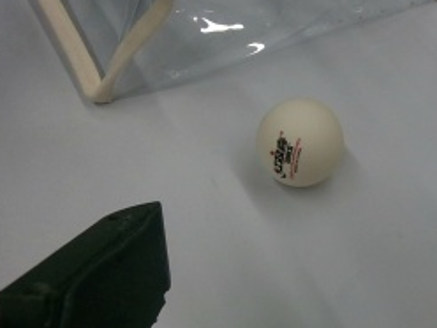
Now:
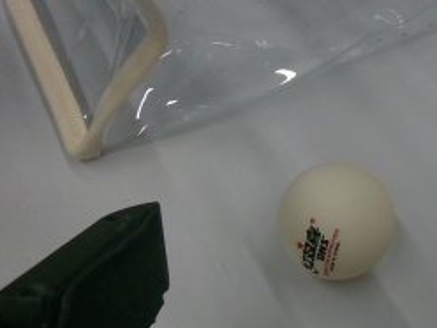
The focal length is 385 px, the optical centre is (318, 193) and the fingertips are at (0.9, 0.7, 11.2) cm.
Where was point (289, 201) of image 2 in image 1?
[264, 126]
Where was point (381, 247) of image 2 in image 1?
[334, 161]
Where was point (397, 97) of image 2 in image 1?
[353, 65]
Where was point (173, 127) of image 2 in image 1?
[172, 81]
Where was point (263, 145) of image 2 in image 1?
[244, 96]
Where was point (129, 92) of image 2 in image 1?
[138, 48]
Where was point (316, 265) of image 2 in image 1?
[284, 168]
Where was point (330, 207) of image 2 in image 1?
[294, 124]
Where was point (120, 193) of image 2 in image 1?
[128, 129]
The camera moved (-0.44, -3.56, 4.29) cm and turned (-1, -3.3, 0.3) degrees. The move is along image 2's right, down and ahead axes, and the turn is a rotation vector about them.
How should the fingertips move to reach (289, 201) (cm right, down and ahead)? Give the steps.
Match in image 1: (264, 126)
Lens distortion: small
Corrected for the turn = (264, 126) rotated by (1, 3.3, -0.3) degrees = (286, 120)
Parallax in y = 120 - 201 = -81 px
Pixels from centre = 120 - 193 = -73 px
Depth = (focal length * move down - pixels from centre * move ahead) / parallax = (385 * (-3.56) - (-73) * 4.29) / (-81) = (-1370.6 - (-313.17)) / (-81) = -1057.43 / (-81) = 13.1 cm
Right of the camera = (x - centre x) * depth / focal length = (289 - 318) * 13.1 / 385 = -1.0 cm
Down from the camera = (y - centre y) * depth / focal length = (201 - 193) * 13.1 / 385 = 0.3 cm
Offset = (right, down, depth) - fingertips = (-1.0, 0.3, 13.1) - (0.9, 0.7, 11.2) = (-1.9, -0.4, 1.9) cm
Would the fingertips close on that exact spot? no
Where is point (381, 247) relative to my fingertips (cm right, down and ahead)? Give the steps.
Match in image 1: (334, 161)
Lens distortion: small
Corrected for the turn = (334, 161) rotated by (1, 3.3, -0.3) degrees = (356, 154)
Parallax in y = 154 - 247 = -93 px
Pixels from centre = 154 - 193 = -39 px
Depth = (focal length * move down - pixels from centre * move ahead) / parallax = (385 * (-3.56) - (-39) * 4.29) / (-93) = (-1370.6 - (-167.31)) / (-93) = -1203.29 / (-93) = 12.9 cm
Right of the camera = (x - centre x) * depth / focal length = (381 - 318) * 12.9 / 385 = 2.1 cm
Down from the camera = (y - centre y) * depth / focal length = (247 - 193) * 12.9 / 385 = 1.8 cm
Offset = (right, down, depth) - fingertips = (2.1, 1.8, 12.9) - (0.9, 0.7, 11.2) = (1.2, 1.1, 1.7) cm
Would the fingertips close on that exact spot? maybe
